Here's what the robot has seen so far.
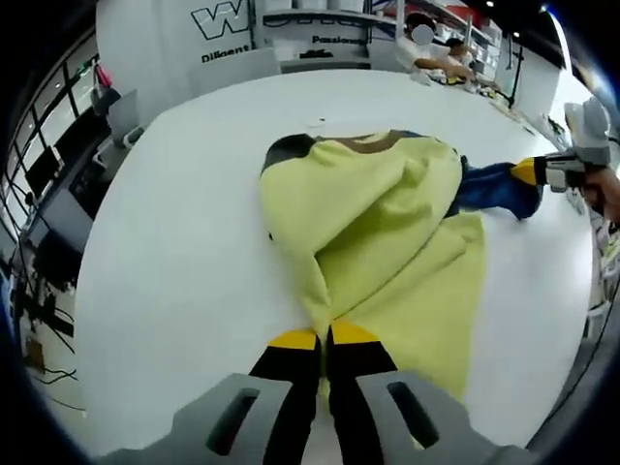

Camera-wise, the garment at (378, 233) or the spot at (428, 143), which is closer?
The garment at (378, 233).
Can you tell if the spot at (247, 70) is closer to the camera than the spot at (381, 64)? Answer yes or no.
Yes.
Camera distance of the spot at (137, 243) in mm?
183 millimetres.
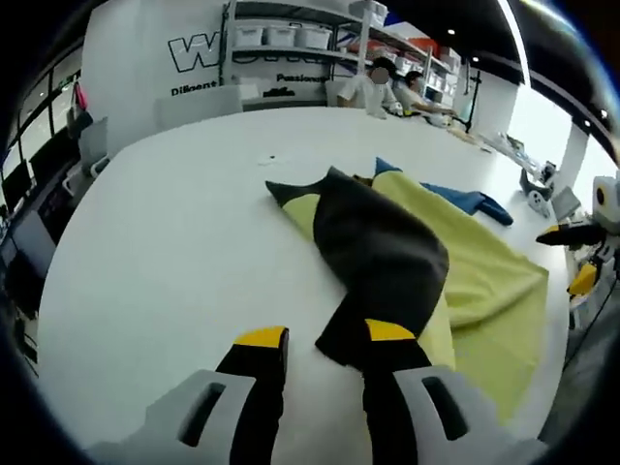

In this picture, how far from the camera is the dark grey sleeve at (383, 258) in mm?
136 millimetres.
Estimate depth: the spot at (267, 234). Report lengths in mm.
204 millimetres.
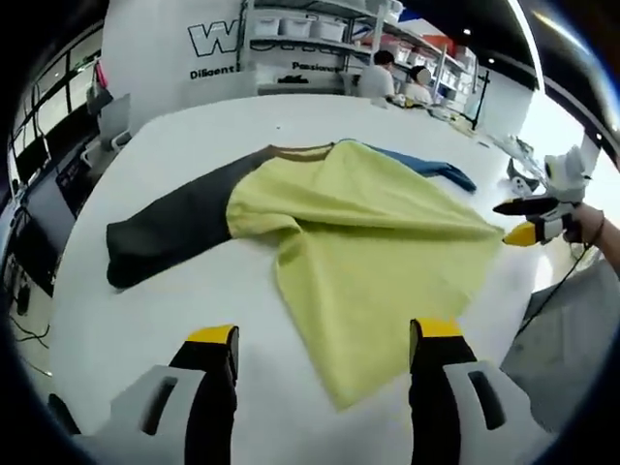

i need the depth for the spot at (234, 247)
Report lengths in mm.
194 millimetres.
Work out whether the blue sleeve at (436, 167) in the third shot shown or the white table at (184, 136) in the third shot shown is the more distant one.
The white table.
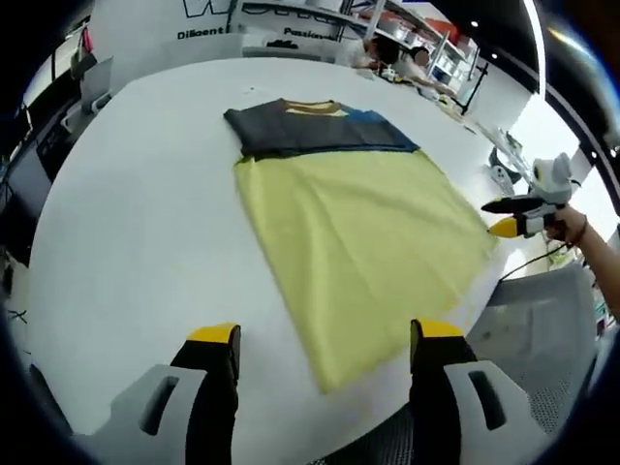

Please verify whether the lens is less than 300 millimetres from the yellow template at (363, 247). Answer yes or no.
Yes.
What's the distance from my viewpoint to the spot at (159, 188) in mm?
175 millimetres.
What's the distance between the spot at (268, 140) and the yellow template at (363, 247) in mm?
177 millimetres.
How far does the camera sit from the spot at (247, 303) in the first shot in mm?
146 millimetres.
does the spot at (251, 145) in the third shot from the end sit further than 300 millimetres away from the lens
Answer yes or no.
Yes.
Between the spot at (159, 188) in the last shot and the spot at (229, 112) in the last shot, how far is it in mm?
179 millimetres.
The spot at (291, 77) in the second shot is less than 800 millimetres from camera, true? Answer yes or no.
No.
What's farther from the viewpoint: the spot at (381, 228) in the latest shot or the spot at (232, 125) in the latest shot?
The spot at (232, 125) in the latest shot.
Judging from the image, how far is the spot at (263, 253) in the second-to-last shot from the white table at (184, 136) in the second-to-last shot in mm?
458 millimetres.
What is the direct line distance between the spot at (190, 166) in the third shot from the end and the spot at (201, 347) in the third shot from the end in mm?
333 millimetres.
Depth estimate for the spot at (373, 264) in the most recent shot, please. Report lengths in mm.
182 millimetres.
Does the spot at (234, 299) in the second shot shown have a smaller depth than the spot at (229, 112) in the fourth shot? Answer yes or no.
Yes.
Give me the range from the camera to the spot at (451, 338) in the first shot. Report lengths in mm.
107 millimetres.
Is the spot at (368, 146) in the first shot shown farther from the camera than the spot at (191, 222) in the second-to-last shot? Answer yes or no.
Yes.
